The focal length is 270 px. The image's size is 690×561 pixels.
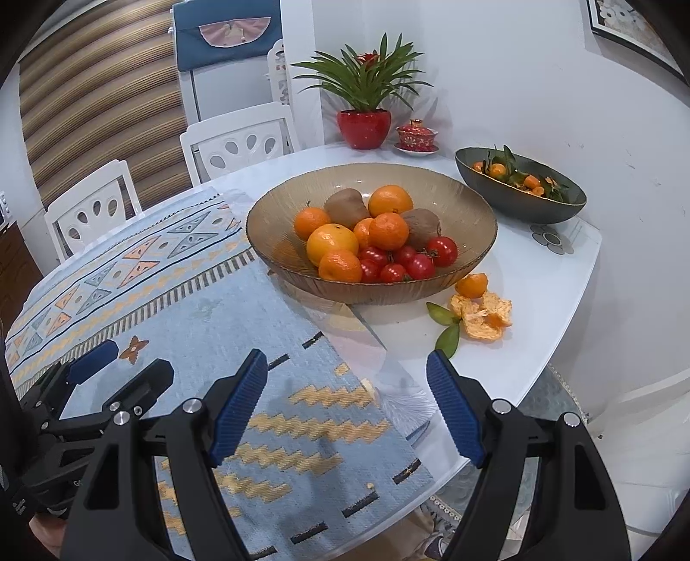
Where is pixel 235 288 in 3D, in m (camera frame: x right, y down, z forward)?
(-0.119, 0.004, 0.270)

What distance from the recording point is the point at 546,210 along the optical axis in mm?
295

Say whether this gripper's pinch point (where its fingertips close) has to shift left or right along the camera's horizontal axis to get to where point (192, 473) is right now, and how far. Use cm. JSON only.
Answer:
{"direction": "left", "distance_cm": 3.8}

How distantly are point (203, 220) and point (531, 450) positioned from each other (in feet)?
1.580

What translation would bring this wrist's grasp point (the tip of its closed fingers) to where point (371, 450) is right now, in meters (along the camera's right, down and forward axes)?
(0.016, 0.072, 0.020)

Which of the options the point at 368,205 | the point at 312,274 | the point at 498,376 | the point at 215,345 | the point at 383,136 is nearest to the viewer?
the point at 498,376

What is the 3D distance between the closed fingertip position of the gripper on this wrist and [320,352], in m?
0.081

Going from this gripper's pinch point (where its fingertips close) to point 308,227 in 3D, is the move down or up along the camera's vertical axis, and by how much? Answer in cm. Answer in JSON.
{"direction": "up", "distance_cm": 10.3}

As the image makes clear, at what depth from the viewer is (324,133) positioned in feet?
2.453

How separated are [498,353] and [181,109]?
2.012m

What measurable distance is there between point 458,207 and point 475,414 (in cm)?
29.6

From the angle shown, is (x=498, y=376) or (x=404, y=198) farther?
(x=404, y=198)

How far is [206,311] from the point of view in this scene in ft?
0.817

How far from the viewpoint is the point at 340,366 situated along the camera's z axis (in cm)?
19.6

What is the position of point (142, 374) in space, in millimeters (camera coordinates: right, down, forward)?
(-111, 49, 108)

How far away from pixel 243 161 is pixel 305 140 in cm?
25.5

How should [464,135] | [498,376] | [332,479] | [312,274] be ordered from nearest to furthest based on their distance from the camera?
[332,479] → [498,376] → [312,274] → [464,135]

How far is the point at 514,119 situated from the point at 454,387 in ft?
2.051

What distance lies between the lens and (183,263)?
319 mm

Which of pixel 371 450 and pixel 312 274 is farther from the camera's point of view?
pixel 312 274

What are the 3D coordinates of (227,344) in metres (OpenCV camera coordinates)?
(-0.105, 0.053, 0.217)

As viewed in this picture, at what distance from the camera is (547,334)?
215mm

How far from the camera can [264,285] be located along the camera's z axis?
270 millimetres

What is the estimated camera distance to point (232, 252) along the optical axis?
32.2cm

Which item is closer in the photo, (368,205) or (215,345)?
(215,345)

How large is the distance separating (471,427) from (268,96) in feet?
4.528

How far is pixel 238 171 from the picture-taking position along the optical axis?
2.076 feet
